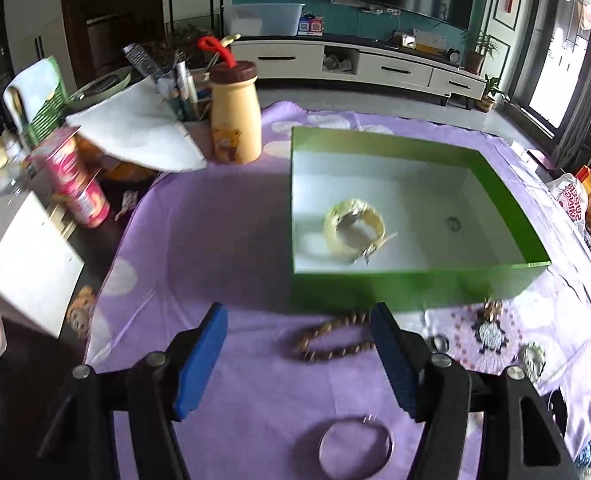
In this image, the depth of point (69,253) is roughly 0.224m.
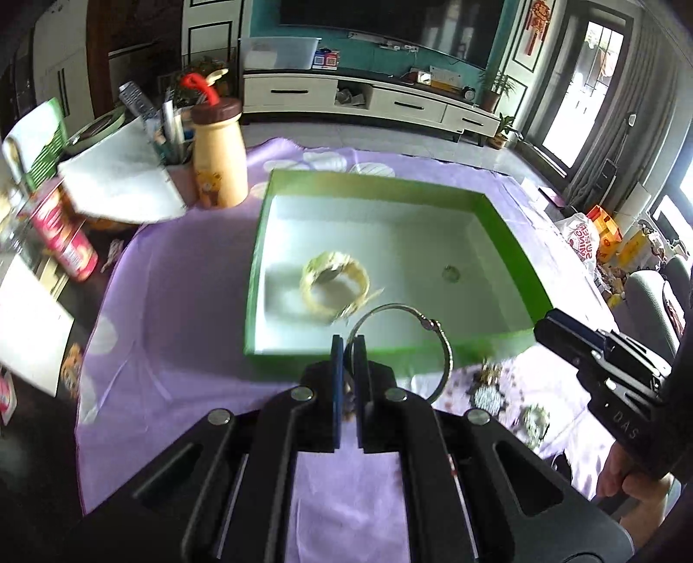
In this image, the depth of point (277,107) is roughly 1.434m.
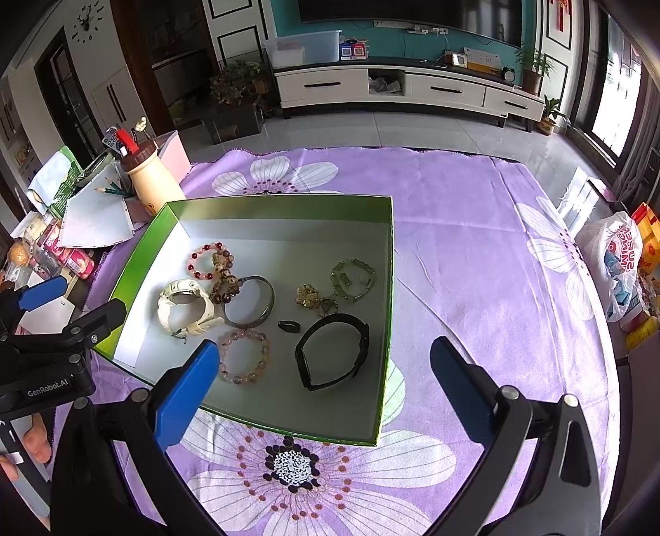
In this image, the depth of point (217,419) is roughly 0.189m.
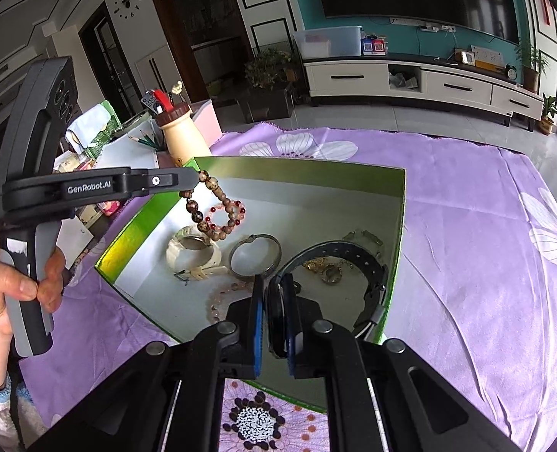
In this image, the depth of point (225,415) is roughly 0.146m.
